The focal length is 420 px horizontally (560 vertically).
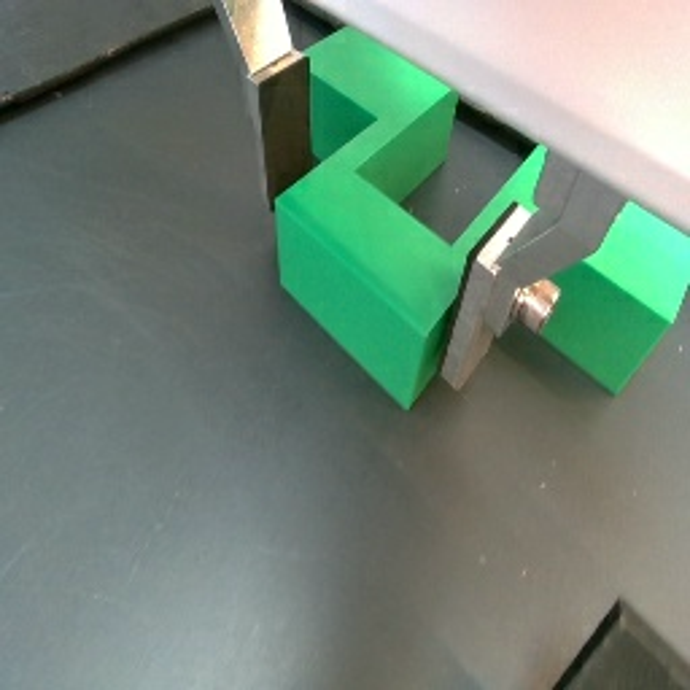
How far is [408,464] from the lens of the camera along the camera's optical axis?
12.9cm

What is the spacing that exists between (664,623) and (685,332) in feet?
0.296

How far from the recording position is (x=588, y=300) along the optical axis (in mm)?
135

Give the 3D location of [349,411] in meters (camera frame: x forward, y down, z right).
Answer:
(0.137, 0.015, 0.004)

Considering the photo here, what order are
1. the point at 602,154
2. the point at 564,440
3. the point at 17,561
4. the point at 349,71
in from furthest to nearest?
the point at 349,71
the point at 564,440
the point at 17,561
the point at 602,154

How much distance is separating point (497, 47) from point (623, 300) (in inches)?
3.57

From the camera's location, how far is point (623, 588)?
115 mm

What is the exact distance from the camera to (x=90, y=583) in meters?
0.109

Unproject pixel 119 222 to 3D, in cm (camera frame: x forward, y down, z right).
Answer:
(17.3, -3.9, -9.0)

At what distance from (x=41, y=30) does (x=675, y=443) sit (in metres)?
0.300

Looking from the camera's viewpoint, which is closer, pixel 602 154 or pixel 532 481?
pixel 602 154

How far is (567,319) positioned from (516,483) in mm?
48

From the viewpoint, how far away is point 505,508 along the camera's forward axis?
12.4cm

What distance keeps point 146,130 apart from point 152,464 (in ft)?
0.450

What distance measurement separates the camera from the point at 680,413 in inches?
5.62

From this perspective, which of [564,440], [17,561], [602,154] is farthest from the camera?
[564,440]

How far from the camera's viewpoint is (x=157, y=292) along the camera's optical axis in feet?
0.513

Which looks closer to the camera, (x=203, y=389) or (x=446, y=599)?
(x=446, y=599)

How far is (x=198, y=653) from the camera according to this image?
0.103m

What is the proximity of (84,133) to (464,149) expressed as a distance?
0.185 meters

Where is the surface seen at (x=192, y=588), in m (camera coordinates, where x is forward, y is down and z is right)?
(0.110, 0.047, -0.038)

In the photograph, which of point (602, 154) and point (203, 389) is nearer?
point (602, 154)

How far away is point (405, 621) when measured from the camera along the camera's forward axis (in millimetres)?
109
